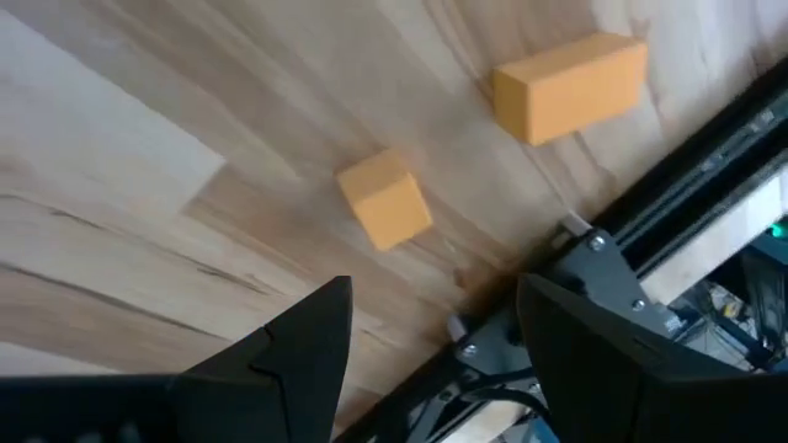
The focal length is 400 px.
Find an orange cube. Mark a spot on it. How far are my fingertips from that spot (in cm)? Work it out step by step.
Where the fingertips would meet: pixel (440, 290), depth ≈ 10.9 cm
Orange cube: pixel (384, 199), depth ≈ 17.1 cm
Ahead = object depth - fingertip depth = 17.1 - 10.9 = 6.2 cm
Right of the fingertips ≈ -1.8 cm
Down from the fingertips ≈ -2.8 cm
Distance = √(ahead² + right² + down²) = √(6.2² + (-1.8)² + (-2.8)²) = 7.0 cm
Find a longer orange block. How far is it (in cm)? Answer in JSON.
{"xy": [570, 86], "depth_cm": 17.2}
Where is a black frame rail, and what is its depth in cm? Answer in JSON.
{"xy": [685, 180], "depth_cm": 25.6}
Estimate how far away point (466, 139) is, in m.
0.205
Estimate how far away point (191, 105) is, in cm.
15.3
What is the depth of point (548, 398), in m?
0.090
